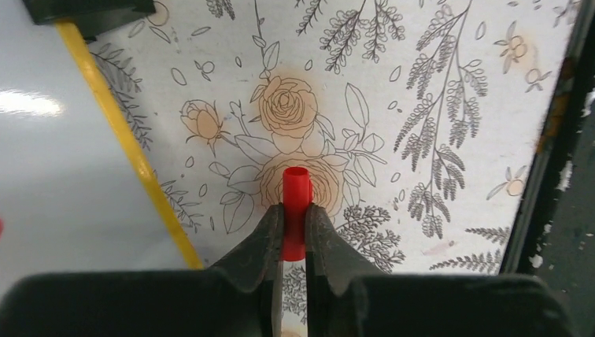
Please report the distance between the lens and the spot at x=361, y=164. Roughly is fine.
Approx. 16 cm
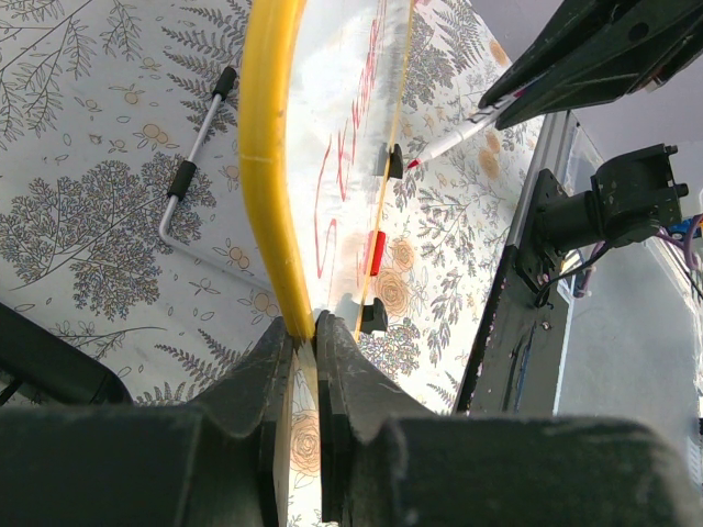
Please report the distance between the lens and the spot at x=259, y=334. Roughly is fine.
Approx. 31 cm
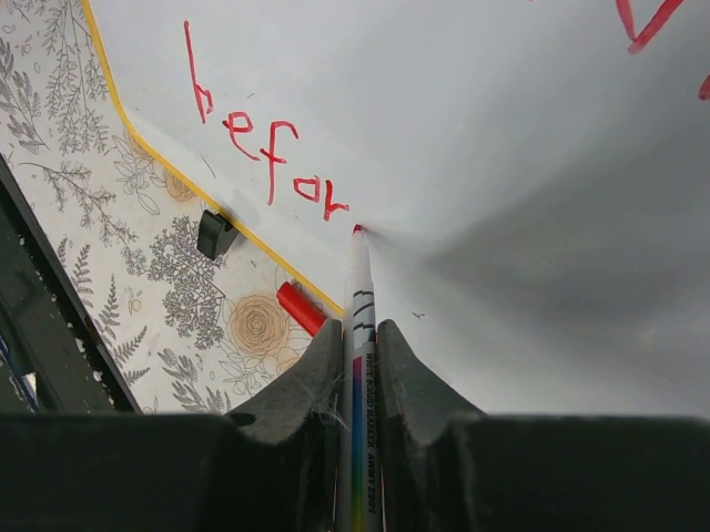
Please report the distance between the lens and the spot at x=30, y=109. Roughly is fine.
Approx. 34 cm
